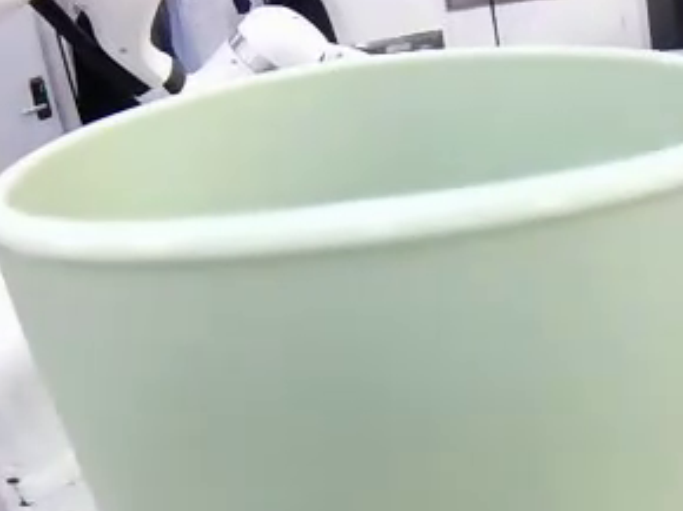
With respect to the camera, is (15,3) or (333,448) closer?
(333,448)

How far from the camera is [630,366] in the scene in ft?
0.19

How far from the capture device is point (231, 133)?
118mm

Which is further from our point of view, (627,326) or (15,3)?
(15,3)

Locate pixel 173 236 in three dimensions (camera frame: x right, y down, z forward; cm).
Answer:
(-1.1, -0.1, 5.5)

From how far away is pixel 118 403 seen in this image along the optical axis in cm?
6.4

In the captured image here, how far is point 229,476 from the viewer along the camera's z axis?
6.2 centimetres

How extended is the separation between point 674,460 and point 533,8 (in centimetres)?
413.3

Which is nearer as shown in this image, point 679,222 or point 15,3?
point 679,222

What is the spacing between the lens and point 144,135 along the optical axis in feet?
0.36

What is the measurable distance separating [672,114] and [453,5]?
401.7cm

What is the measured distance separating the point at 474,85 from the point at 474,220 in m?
0.07

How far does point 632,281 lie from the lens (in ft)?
0.18

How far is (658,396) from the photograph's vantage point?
0.06 m

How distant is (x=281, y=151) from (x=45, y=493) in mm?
754

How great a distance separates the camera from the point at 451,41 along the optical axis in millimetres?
3963

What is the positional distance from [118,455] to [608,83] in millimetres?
75

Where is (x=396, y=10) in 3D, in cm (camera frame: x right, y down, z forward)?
(23.6, -115.5, 392.1)

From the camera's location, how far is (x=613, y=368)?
0.06 m

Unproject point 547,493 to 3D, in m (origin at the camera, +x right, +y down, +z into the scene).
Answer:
(0.015, 0.018, 0.061)
